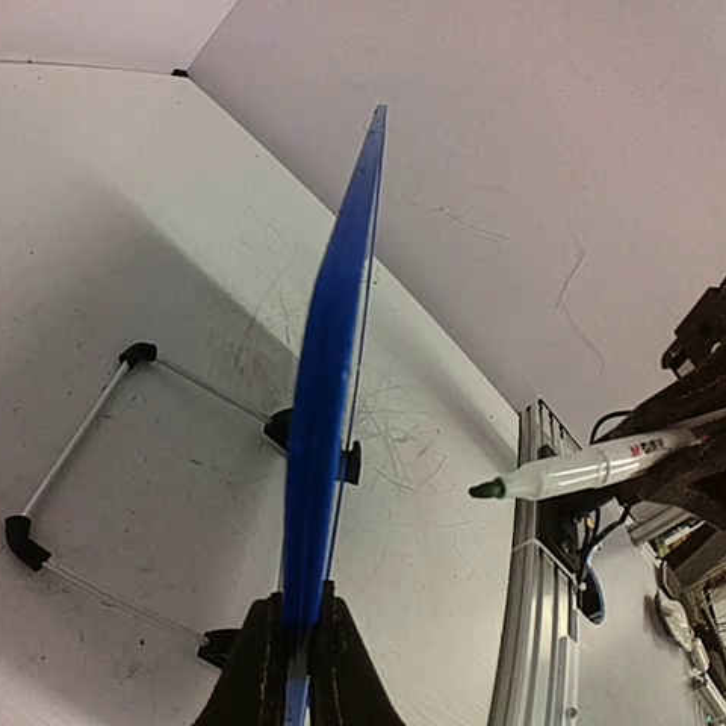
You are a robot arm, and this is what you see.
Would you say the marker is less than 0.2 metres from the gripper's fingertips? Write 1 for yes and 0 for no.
1
